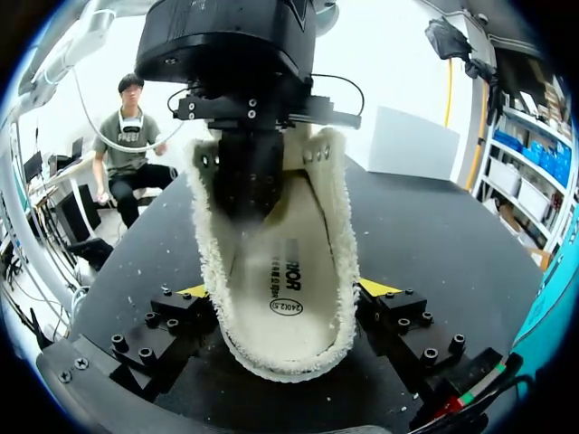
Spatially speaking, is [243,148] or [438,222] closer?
[243,148]

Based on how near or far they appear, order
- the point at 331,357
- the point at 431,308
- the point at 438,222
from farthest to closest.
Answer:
1. the point at 438,222
2. the point at 431,308
3. the point at 331,357

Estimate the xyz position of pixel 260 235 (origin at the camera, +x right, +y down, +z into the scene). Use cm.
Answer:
(-2.4, 1.5, 14.1)

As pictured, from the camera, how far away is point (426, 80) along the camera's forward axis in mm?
1003

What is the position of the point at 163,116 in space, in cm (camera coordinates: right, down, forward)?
(-103.0, -79.1, 113.0)

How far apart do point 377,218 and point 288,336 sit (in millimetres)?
188

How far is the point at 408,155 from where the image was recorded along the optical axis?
0.350 meters

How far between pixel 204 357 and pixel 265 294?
0.059 m

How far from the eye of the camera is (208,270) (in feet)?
0.282

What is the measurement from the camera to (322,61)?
102.7cm

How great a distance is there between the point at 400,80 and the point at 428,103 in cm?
32.5

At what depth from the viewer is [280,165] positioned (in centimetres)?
12.3

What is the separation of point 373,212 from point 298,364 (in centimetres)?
21.1

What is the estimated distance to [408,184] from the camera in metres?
0.330

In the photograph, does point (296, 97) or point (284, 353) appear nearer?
point (284, 353)

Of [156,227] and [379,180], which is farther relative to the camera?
[379,180]

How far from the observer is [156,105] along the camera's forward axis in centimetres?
107.2

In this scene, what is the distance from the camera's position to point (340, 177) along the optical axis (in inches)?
4.18

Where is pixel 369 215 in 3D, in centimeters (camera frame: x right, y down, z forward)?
(9.7, 0.1, 22.7)

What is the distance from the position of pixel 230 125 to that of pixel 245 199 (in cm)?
5.1

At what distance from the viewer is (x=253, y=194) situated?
12.8cm

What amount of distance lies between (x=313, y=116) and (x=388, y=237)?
15.3 cm

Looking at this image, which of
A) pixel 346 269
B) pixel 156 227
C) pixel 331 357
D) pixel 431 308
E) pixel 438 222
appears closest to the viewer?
pixel 331 357
